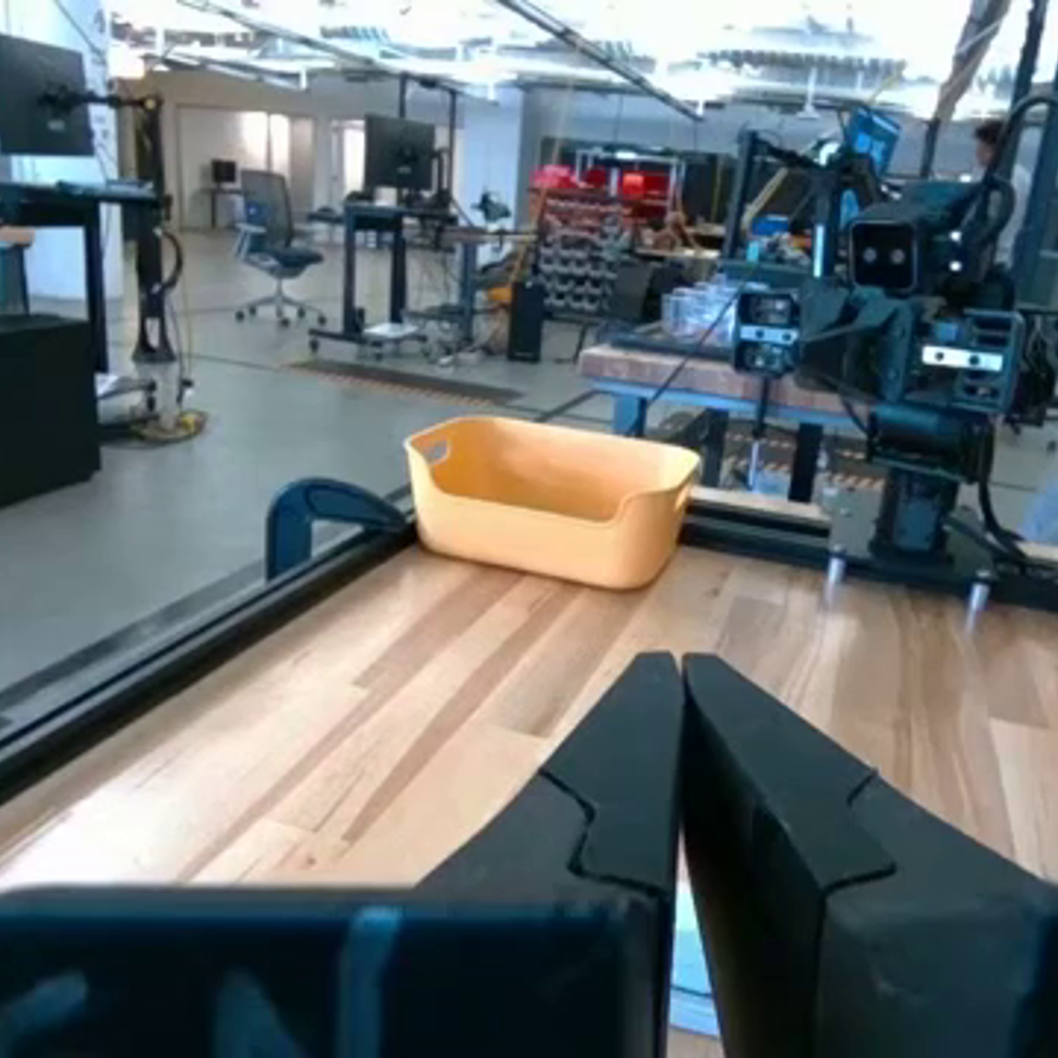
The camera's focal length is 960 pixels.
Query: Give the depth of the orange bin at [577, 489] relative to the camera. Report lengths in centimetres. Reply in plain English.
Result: Seen from the camera, the orange bin at [577, 489] lies at a depth of 76.7 cm.
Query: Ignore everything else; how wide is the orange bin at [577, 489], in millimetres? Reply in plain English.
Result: The orange bin at [577, 489] has a width of 191 mm.
